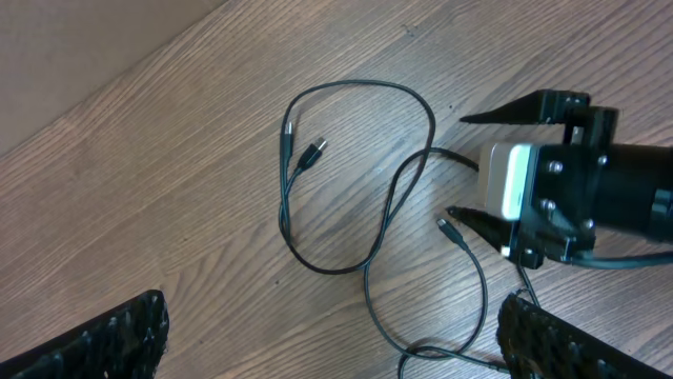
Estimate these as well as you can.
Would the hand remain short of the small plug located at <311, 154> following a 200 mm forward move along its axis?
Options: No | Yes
Yes
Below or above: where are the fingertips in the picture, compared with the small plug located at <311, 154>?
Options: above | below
below
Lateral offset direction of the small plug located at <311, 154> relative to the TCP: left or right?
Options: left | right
left
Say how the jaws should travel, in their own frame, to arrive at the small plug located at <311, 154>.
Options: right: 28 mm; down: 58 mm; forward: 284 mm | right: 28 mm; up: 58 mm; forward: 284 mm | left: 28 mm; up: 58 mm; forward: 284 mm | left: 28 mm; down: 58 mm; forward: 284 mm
left: 28 mm; down: 58 mm; forward: 284 mm
